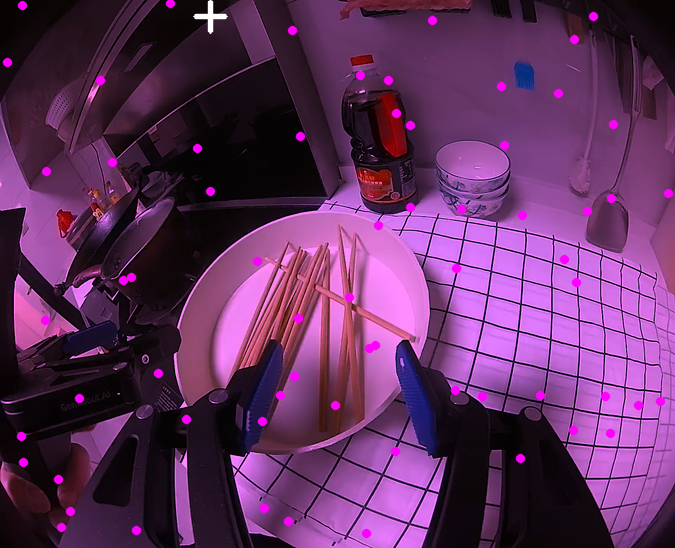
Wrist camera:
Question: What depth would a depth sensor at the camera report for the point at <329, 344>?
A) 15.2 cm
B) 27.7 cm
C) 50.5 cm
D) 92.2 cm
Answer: B

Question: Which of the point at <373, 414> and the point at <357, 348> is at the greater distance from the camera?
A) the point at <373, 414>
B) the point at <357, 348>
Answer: B

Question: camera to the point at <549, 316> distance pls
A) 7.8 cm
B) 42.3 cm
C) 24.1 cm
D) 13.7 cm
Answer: C

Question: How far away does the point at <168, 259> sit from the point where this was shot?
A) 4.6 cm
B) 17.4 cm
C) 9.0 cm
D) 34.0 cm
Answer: D

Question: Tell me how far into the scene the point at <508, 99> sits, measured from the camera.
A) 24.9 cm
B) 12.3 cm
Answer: A

